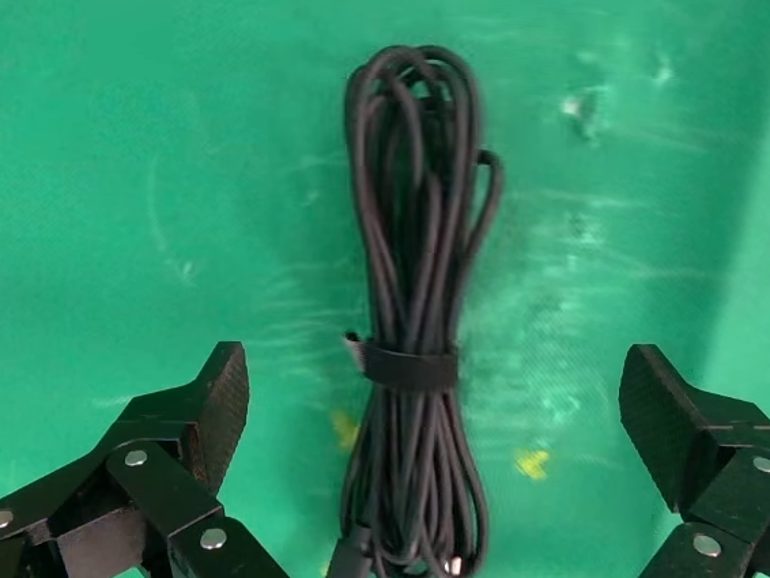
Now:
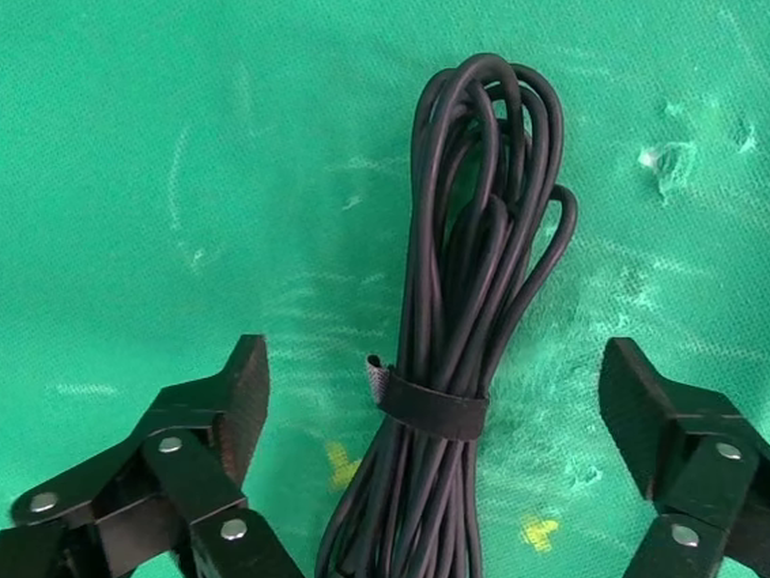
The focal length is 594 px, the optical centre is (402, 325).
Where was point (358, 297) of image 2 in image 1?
[332, 280]
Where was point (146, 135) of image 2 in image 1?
[119, 170]
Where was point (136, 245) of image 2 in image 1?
[132, 269]
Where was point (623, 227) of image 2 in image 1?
[558, 175]
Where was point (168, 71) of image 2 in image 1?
[126, 110]
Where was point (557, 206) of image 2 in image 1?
[486, 169]
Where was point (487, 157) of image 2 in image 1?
[413, 138]
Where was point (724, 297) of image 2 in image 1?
[664, 223]
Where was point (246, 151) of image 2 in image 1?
[209, 168]
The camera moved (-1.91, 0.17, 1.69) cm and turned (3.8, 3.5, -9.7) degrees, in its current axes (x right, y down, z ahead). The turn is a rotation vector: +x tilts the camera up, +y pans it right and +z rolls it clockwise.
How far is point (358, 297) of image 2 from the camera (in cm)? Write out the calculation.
Match in image 1: (332, 280)
Lens distortion: small
With the camera's turn undone = (332, 280) rotated by (-3.8, -3.5, 9.7) degrees = (301, 305)
Shift in x = 301 - 358 = -57 px
Pixels from centre = 301 - 402 = -101 px
Depth = (focal length * move right - pixels from centre * move ahead) / shift = (594 * (-1.91) - (-101) * 1.69) / (-57) = (-1134.54 - (-170.69)) / (-57) = -963.85 / (-57) = 16.9 cm
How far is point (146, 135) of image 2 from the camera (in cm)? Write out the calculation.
Match in image 1: (119, 170)
Lens distortion: small
With the camera's turn undone = (119, 170) rotated by (-3.8, -3.5, 9.7) degrees = (106, 158)
Shift in x = 106 - 146 = -40 px
Pixels from centre = 106 - 402 = -296 px
Depth = (focal length * move right - pixels from centre * move ahead) / shift = (594 * (-1.91) - (-296) * 1.69) / (-40) = (-1134.54 - (-500.24)) / (-40) = -634.3 / (-40) = 15.9 cm
